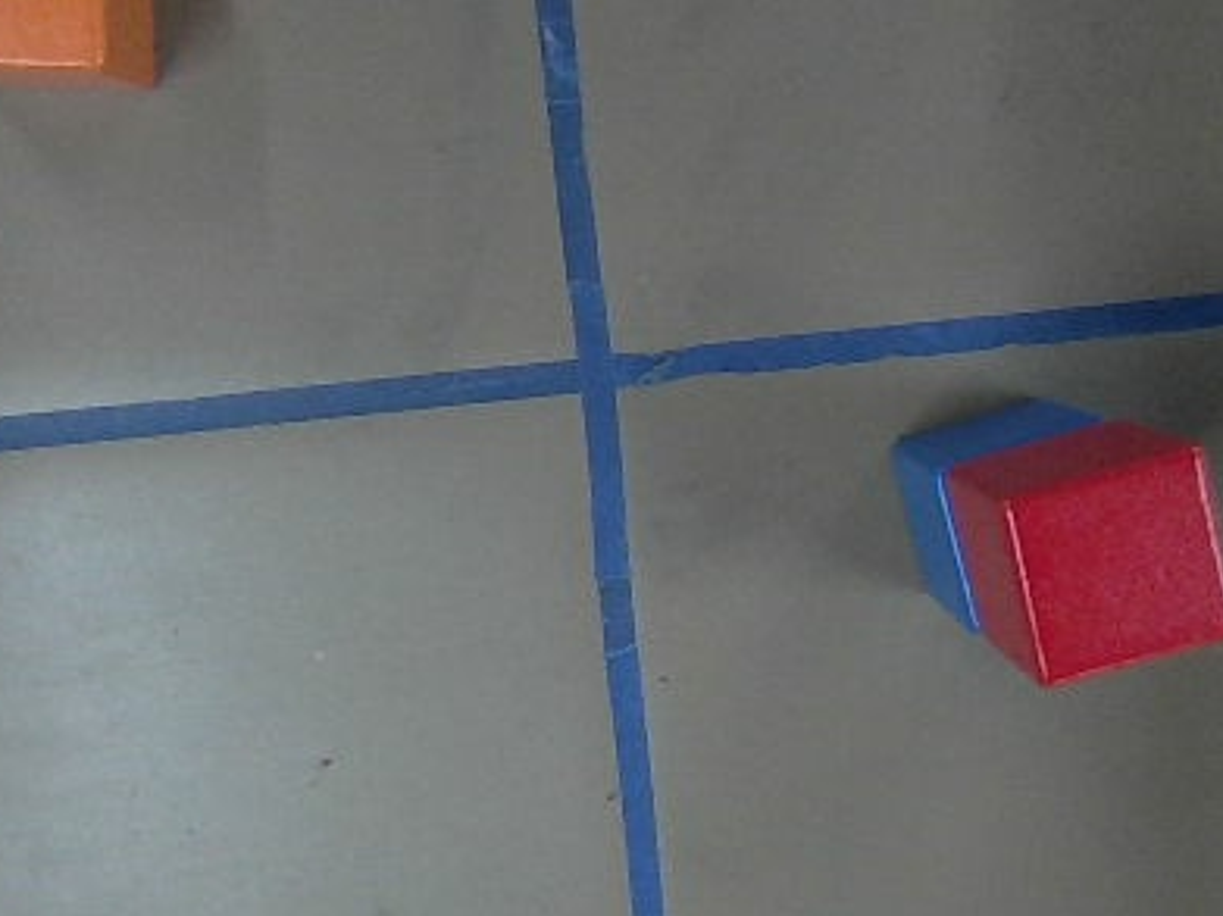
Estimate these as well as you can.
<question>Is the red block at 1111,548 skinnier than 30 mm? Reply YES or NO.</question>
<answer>NO.</answer>
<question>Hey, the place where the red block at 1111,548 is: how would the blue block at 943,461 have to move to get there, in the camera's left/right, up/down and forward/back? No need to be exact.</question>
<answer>28 mm right, then 23 mm down, then 51 mm back.</answer>
